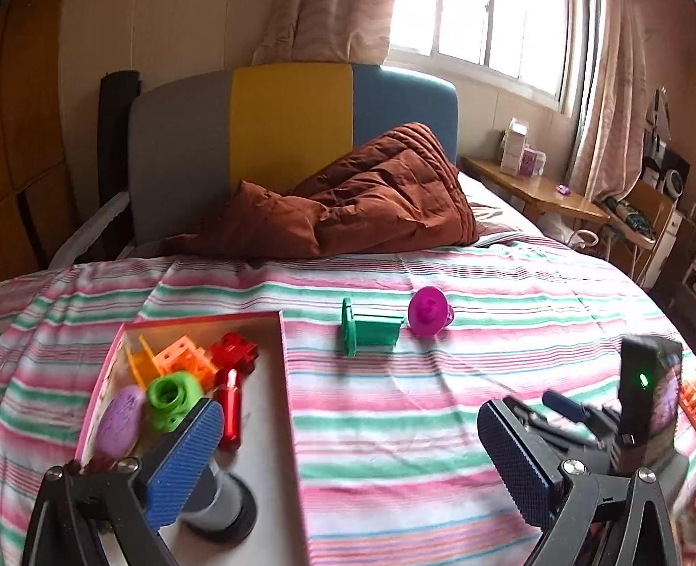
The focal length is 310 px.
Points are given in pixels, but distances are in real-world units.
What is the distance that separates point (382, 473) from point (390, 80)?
104.8cm

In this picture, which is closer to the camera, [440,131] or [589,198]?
[440,131]

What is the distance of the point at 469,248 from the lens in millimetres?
536

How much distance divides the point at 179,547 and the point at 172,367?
0.17 m

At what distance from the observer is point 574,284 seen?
47.1cm

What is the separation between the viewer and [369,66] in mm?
842

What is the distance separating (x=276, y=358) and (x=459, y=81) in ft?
4.63

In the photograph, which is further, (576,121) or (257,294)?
(576,121)

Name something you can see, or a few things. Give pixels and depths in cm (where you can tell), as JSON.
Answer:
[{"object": "dark red block", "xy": [232, 351], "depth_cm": 27.2}, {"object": "bright green plastic ring", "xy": [172, 398]}, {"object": "shallow pink-walled cardboard box", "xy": [268, 411], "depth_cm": 23.9}, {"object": "glossy red cylinder", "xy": [230, 405], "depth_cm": 21.8}]

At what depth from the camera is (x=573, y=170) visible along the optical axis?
4.200 ft

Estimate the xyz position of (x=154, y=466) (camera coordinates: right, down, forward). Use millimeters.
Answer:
(-53, 48, 59)

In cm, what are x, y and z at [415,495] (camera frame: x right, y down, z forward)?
(5.2, 16.0, 18.7)

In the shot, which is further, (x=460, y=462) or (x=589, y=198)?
(x=589, y=198)

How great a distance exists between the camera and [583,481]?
0.05 m

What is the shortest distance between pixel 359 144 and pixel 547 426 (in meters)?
0.92

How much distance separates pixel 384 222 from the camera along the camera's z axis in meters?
0.46

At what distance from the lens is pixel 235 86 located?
30.29 inches

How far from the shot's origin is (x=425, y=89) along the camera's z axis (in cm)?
86.9
